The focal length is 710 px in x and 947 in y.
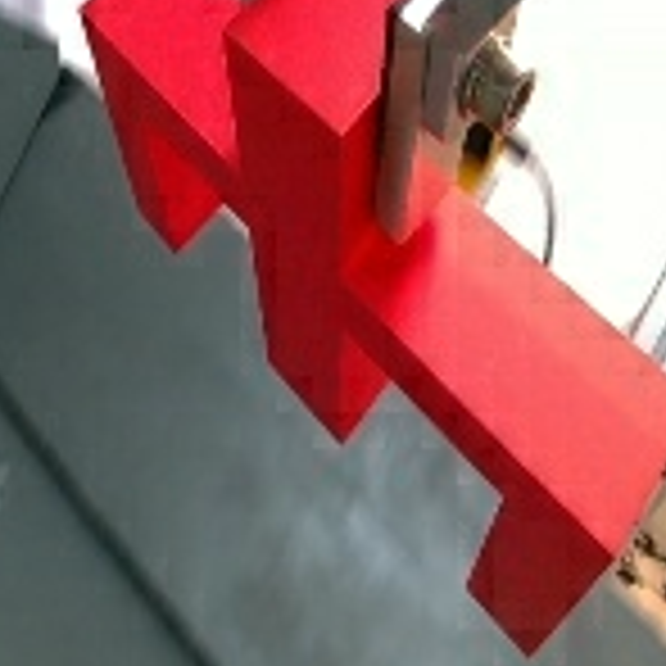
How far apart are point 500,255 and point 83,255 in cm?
45.9

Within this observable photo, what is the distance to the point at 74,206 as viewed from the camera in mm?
566

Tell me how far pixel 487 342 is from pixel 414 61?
4.9 cm

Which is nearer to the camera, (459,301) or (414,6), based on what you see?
(414,6)

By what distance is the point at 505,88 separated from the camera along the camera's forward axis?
0.356 feet

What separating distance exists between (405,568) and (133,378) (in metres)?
0.212

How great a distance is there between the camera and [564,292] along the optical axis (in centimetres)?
14.7

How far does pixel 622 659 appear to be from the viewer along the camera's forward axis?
0.451 metres

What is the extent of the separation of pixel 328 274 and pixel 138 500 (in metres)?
0.359

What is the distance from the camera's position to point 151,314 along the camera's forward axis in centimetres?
52.8

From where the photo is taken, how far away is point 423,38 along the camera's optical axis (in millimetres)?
107

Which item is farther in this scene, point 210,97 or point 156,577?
point 156,577

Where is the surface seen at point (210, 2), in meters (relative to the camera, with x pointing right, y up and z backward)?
(-0.032, 0.065, -0.179)

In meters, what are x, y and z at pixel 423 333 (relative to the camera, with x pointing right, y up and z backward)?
(0.018, 0.000, -0.141)

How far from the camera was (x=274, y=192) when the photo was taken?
145mm

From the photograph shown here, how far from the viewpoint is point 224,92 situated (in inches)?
6.61

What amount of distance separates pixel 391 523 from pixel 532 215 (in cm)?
19.9

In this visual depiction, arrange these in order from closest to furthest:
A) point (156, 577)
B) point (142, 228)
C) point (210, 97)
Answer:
point (210, 97) < point (156, 577) < point (142, 228)

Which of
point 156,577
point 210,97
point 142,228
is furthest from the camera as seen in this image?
point 142,228

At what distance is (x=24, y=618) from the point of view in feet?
1.245

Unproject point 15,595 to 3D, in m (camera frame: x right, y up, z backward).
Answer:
(-0.174, -0.108, -0.386)

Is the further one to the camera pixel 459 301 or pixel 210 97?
pixel 210 97

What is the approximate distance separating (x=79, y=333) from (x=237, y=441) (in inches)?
5.39
